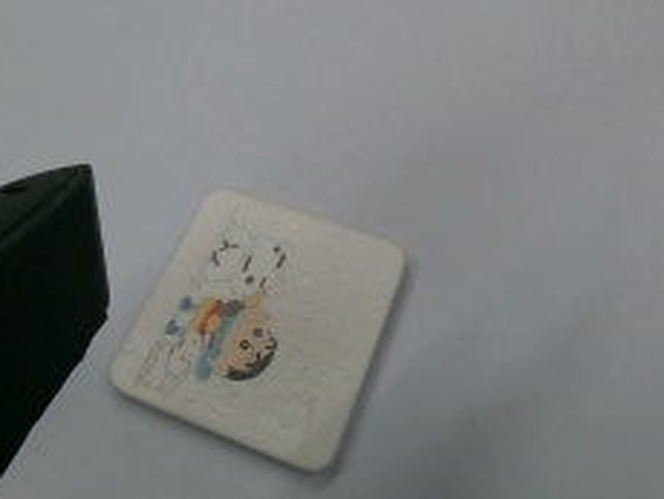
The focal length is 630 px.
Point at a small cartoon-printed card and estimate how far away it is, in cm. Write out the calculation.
Position in the image: (252, 341)
Opposite edges: (217, 430), (298, 214)
Size in the image = √((298 − 217)² + (430 − 214)²) = 231 px
Real size ≈ 5.6 cm
Distance from the camera = focal length × real size ÷ size in the image = 630 × 5.6 ÷ 231 = 15.3 cm
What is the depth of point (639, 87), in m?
0.187
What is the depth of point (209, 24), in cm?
21.2
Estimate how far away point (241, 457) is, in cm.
14.1
